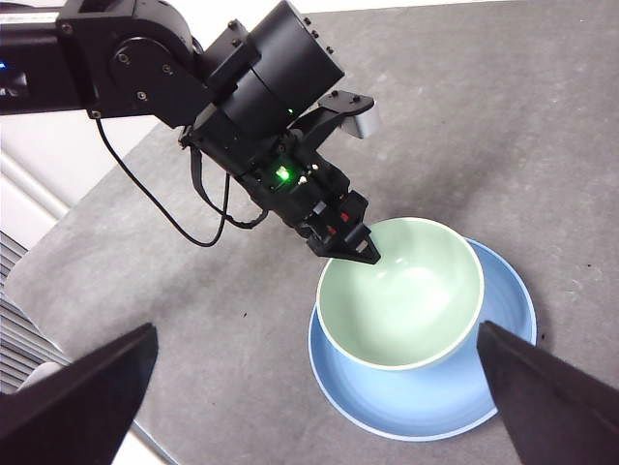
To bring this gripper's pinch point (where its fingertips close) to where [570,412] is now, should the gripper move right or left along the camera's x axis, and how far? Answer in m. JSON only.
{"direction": "right", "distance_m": 0.047}

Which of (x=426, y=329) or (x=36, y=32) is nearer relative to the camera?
(x=36, y=32)

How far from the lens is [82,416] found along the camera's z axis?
0.294ft

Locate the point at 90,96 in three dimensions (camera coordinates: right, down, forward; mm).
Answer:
(-139, -83, 270)

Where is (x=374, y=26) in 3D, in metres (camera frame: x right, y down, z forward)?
(0.104, -0.369, 0.790)

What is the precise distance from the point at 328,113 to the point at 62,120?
1.193 m

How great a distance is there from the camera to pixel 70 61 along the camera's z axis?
0.827ft

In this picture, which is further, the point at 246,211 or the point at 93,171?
the point at 93,171

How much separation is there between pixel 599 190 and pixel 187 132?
387 millimetres

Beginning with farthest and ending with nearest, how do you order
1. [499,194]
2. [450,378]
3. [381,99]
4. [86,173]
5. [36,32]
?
1. [86,173]
2. [381,99]
3. [499,194]
4. [450,378]
5. [36,32]

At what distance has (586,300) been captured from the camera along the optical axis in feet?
1.213

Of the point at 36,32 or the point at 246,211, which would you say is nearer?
the point at 36,32

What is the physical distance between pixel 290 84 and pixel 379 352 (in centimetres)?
22.8

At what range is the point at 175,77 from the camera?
264mm

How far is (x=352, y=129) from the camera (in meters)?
0.334

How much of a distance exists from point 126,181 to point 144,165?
4.3 centimetres

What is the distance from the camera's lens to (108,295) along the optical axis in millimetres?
596

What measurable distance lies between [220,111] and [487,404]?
0.293m

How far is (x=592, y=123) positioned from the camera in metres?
0.481

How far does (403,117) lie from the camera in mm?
604

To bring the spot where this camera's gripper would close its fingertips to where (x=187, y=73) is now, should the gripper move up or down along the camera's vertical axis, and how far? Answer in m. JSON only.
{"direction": "up", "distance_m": 0.125}

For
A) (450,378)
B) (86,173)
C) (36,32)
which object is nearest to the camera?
(36,32)

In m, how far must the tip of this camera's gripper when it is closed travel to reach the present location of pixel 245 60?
0.207

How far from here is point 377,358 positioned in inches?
14.19

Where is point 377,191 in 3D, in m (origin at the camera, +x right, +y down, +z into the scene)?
(0.074, -0.049, 0.536)

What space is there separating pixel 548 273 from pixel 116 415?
0.389 m

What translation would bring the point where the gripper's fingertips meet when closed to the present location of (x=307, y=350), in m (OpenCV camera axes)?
(-0.011, 0.089, 0.312)
